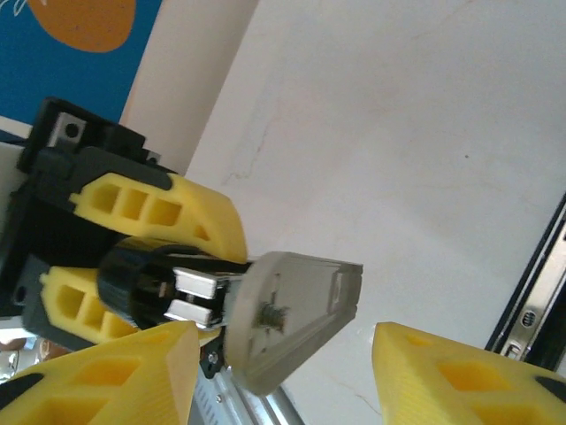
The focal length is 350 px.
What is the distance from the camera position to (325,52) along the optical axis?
0.433 meters

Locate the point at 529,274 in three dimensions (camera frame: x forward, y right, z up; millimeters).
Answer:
(214, 154, -38)

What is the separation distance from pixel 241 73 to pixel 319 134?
25.5cm

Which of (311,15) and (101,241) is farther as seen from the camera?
(311,15)

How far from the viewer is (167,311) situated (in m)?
0.105

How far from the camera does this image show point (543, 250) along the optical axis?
0.204 m

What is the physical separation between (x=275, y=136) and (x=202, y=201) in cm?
36.7

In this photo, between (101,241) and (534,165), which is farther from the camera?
(534,165)

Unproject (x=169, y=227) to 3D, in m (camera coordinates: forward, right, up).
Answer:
(0.125, -0.040, -0.006)

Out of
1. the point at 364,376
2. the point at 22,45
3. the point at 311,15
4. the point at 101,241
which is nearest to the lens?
the point at 101,241

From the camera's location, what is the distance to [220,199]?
133 millimetres

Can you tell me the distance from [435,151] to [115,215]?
10.26 inches

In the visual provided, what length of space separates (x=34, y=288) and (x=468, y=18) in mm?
363

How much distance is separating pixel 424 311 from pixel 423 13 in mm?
279

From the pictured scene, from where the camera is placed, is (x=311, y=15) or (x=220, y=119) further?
(x=220, y=119)

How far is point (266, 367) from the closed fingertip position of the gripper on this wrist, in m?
0.012

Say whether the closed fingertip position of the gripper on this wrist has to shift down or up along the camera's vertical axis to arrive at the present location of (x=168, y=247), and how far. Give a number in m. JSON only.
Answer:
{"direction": "up", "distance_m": 0.022}

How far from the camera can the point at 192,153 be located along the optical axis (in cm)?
73.9

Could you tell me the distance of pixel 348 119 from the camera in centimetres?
38.0

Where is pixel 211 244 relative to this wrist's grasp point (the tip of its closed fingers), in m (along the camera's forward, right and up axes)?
(0.027, -0.026, 0.022)

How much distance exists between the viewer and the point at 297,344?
0.389 feet

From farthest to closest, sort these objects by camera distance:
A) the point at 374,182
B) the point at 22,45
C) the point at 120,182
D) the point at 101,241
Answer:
the point at 22,45
the point at 374,182
the point at 101,241
the point at 120,182

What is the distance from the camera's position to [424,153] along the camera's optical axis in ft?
0.994

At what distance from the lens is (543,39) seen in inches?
9.88

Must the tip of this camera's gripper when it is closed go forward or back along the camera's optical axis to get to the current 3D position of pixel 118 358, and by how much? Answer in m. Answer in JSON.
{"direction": "back", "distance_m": 0.023}

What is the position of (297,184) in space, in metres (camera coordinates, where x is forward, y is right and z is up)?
(0.422, 0.020, 0.034)
